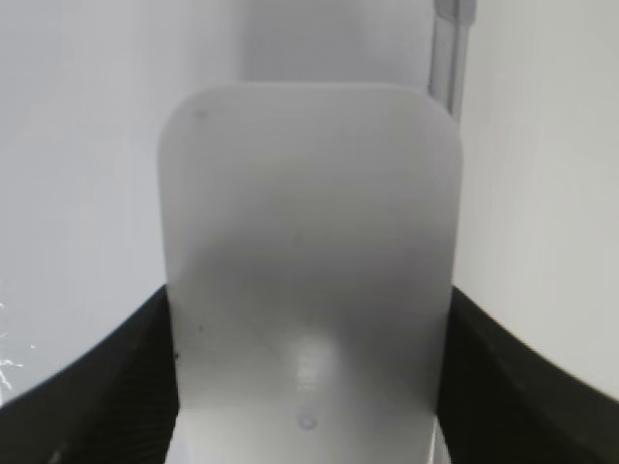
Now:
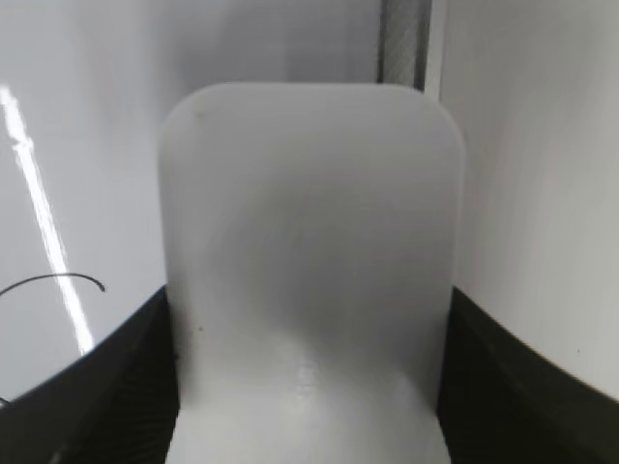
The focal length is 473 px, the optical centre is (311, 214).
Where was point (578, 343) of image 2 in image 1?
hidden
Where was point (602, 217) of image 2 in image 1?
[546, 319]
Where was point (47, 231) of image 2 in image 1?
hidden
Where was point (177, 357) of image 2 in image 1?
on the gripper
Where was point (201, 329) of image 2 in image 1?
moved
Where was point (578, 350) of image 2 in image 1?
hidden
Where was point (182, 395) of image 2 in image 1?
moved
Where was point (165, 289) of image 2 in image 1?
on the gripper
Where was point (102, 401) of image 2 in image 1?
on the gripper
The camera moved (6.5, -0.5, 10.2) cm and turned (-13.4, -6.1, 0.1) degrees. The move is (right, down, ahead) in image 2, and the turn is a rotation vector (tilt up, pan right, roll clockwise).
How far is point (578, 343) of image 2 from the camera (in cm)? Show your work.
In image 1: hidden, so can't triangulate
Estimated depth ≈ 18.7 cm
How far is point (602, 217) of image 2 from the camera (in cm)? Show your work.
In image 1: (546, 319)
Lens distortion: small
Corrected for the turn = (546, 319) rotated by (13.4, 6.1, -0.1) degrees = (606, 209)
Shift in y = 209 - 217 = -8 px, too small to triangulate
Estimated depth ≈ 16.6 cm
